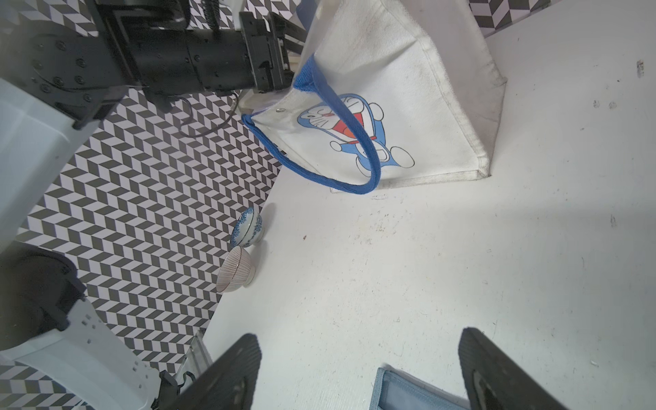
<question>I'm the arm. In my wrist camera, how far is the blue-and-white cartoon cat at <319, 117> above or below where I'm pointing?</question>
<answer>up: 6.1 cm</answer>
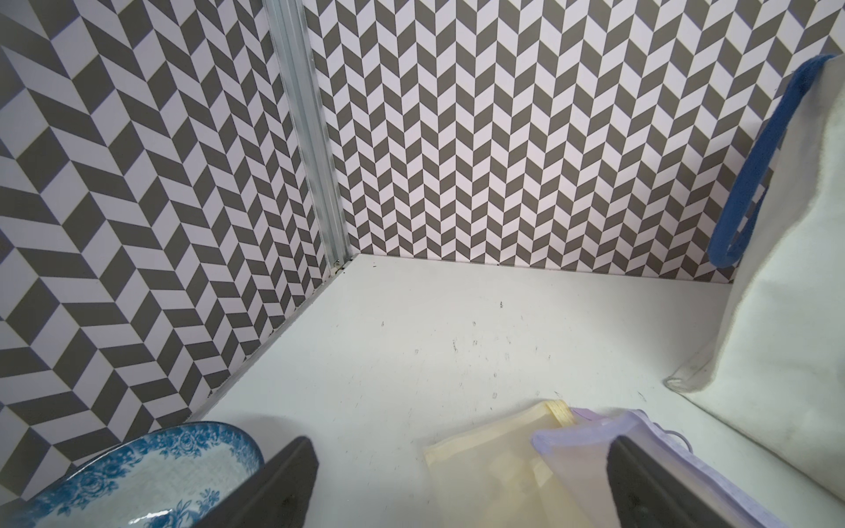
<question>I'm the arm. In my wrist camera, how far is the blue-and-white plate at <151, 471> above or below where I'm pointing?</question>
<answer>down: 9.5 cm</answer>
